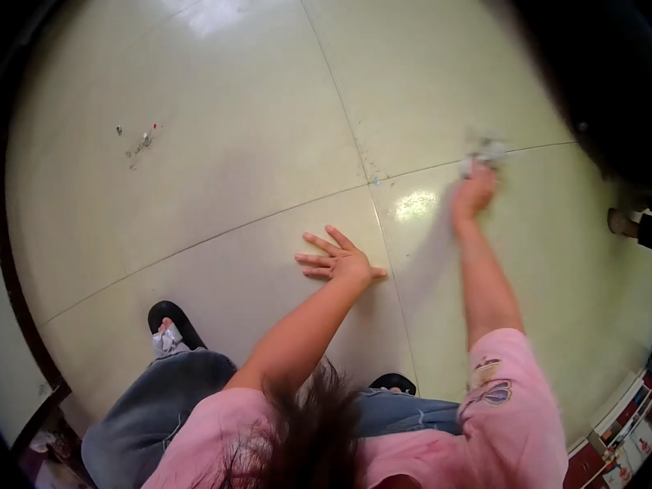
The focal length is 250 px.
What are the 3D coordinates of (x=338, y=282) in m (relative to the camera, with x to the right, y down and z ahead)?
(0.017, 0.053, 0.348)

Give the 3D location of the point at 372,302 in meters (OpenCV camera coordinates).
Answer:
(0.093, 0.117, 0.492)

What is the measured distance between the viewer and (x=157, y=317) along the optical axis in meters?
0.456

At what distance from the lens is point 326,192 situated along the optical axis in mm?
436

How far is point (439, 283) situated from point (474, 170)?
0.232 m

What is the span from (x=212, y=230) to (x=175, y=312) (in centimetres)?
20.6

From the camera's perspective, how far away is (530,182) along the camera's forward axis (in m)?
0.396

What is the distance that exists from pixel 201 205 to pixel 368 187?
32.1cm

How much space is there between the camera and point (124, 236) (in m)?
0.458

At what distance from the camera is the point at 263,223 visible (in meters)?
0.452

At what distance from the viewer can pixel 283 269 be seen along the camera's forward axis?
465 millimetres

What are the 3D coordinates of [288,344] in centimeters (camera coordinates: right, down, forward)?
(-4.2, 10.9, 25.9)

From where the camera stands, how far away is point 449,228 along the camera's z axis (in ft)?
1.421

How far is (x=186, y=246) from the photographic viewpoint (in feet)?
1.537

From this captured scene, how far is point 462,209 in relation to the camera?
0.391 metres
